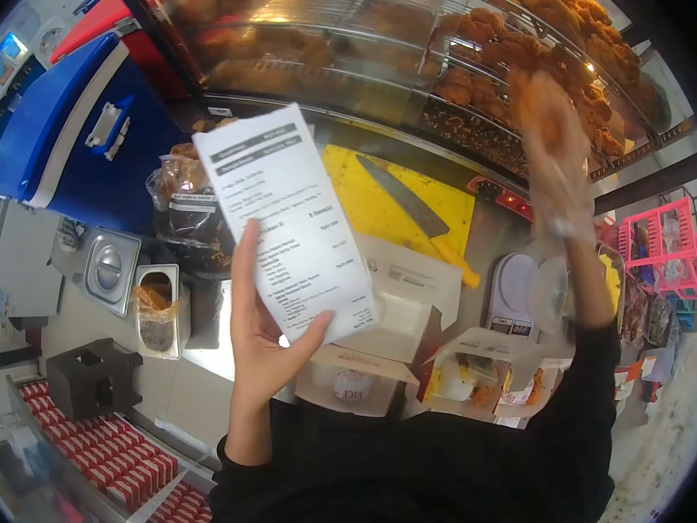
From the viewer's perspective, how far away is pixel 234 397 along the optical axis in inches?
8.00

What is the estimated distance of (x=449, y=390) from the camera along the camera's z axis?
1.555 ft

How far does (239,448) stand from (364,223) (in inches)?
17.48

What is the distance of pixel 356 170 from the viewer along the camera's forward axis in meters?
0.54

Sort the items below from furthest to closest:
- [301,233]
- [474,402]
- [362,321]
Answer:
[474,402] > [362,321] > [301,233]

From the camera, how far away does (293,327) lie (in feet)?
0.69

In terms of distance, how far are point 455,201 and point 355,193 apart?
218 millimetres

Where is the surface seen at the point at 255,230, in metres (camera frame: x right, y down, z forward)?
(-0.064, -0.022, 0.177)

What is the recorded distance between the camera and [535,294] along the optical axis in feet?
1.66

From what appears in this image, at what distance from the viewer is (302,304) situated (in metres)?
0.20

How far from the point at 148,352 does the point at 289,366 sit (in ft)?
1.31

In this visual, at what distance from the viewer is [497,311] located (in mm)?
505

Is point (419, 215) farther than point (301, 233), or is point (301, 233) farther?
point (419, 215)

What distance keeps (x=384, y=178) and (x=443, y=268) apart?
9.79 inches

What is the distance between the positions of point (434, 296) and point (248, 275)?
13.48 inches

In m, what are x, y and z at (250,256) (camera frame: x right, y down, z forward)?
(-0.067, -0.003, 0.176)

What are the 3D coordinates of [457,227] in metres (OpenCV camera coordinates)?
(0.230, -0.073, 0.529)

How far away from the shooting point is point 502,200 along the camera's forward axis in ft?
1.61

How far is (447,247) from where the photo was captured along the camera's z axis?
517 millimetres

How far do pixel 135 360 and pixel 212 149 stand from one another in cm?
161.1

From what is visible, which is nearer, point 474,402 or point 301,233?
point 301,233

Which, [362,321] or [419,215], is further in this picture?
[419,215]

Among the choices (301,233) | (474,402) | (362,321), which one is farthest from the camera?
(474,402)
